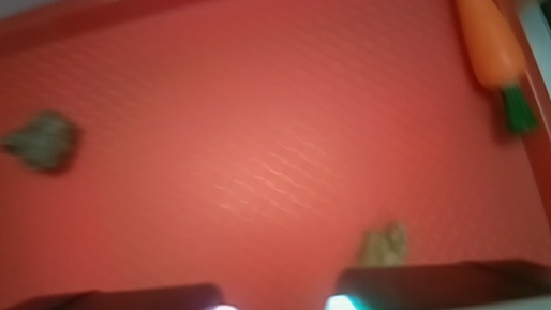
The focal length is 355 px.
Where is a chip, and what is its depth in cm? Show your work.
Location: (386, 243)
Endpoints: (361, 244), (407, 244)
Apparent size = 407 − 361 = 46 px
Actual size ≈ 2.8 cm
Distance from the camera = focal length × actual size ÷ apparent size = 355 × 2.8 ÷ 46 = 21.6 cm
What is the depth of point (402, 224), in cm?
21.5
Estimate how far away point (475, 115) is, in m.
0.225
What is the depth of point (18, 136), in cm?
20.2
